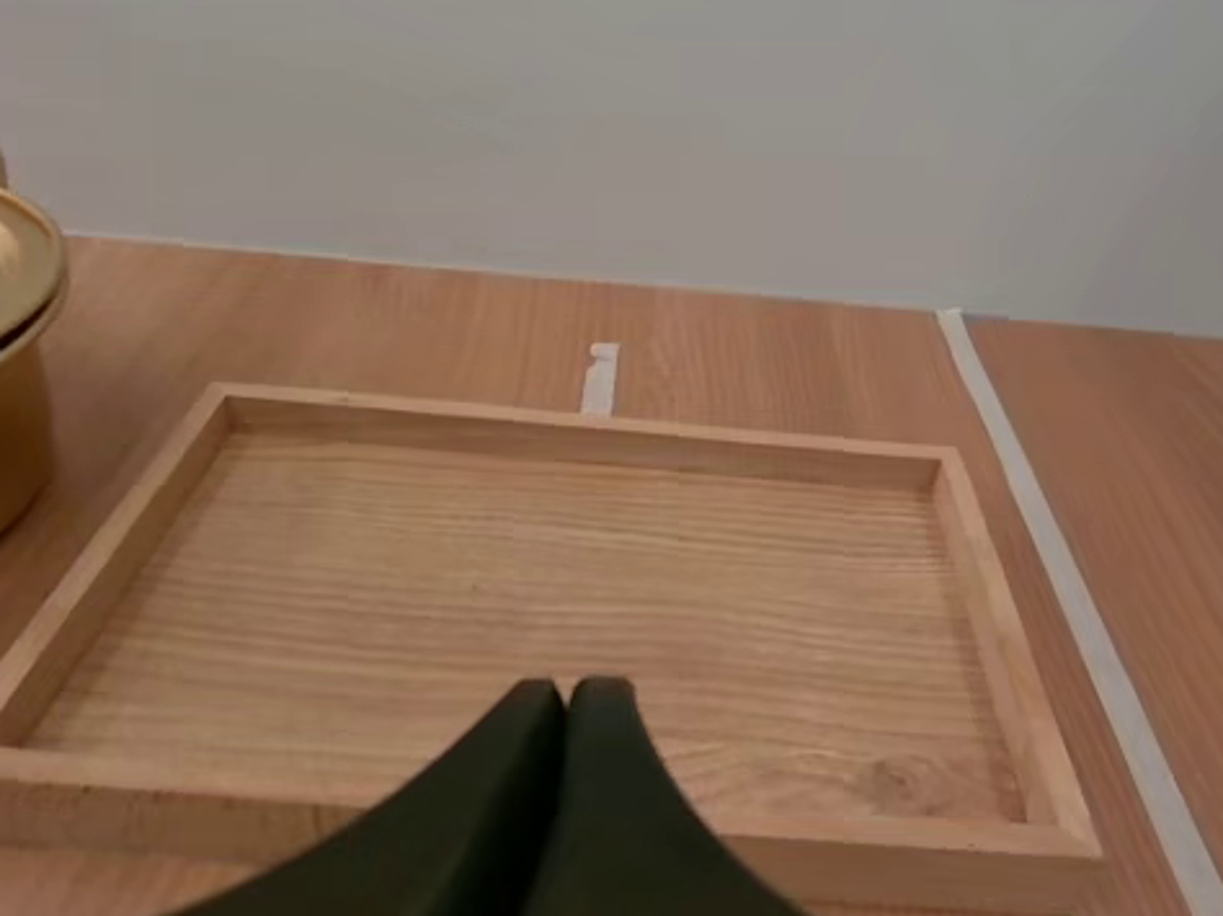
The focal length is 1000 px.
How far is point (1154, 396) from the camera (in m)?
0.445
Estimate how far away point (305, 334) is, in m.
0.419
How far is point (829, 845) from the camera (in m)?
0.222
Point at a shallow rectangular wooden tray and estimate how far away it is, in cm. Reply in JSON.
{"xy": [331, 571], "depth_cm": 29.6}
